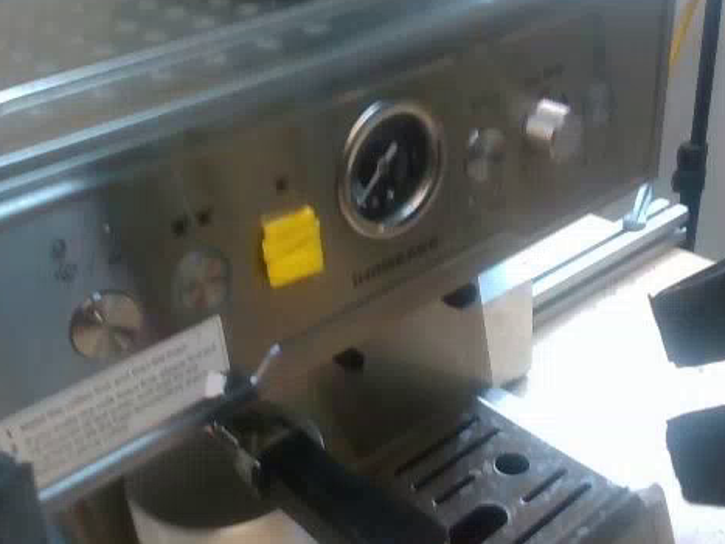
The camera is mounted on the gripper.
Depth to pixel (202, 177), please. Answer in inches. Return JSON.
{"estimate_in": 9.9}

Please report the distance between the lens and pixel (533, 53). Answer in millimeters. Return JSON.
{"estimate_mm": 325}

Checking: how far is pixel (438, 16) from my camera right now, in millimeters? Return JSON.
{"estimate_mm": 298}

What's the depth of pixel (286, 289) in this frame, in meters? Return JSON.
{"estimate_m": 0.285}

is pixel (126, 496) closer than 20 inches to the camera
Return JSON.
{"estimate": true}

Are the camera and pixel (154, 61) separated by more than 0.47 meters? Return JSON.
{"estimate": false}

